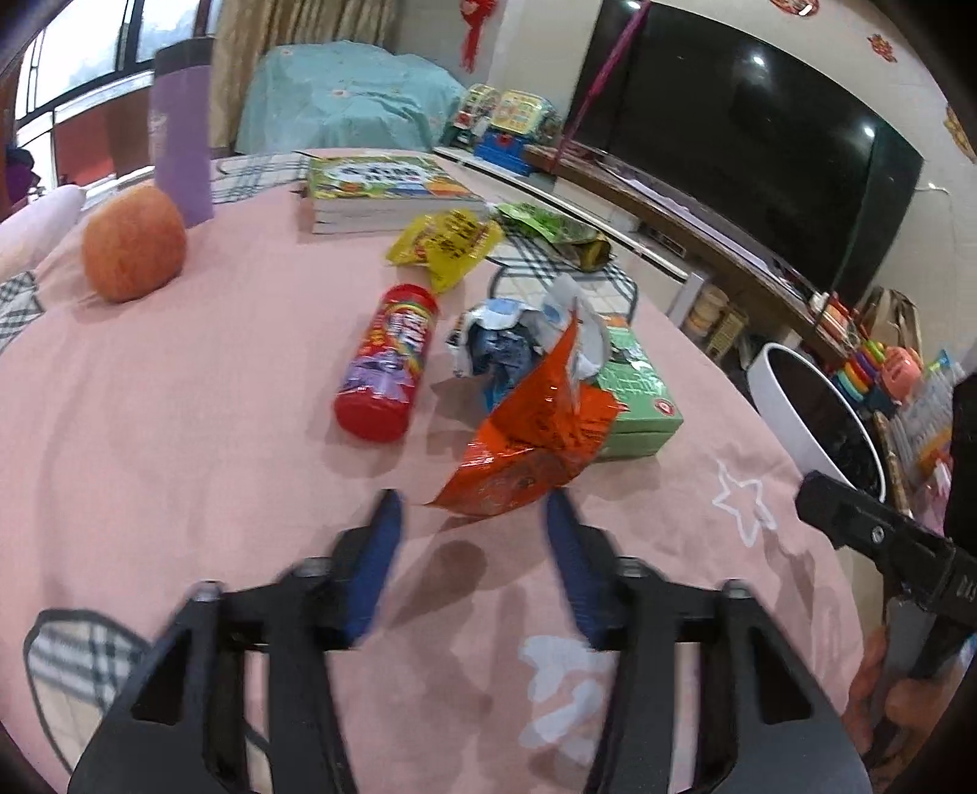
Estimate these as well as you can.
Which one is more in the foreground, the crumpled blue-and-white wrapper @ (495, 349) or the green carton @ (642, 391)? the crumpled blue-and-white wrapper
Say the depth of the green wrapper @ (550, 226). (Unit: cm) 32.7 centimeters
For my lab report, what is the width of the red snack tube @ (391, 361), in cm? 3.2 centimeters
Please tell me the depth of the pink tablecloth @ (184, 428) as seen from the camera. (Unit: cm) 13.8 centimeters
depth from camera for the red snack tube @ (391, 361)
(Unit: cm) 16.0 centimeters
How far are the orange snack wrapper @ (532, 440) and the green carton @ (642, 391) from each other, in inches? 3.7 inches
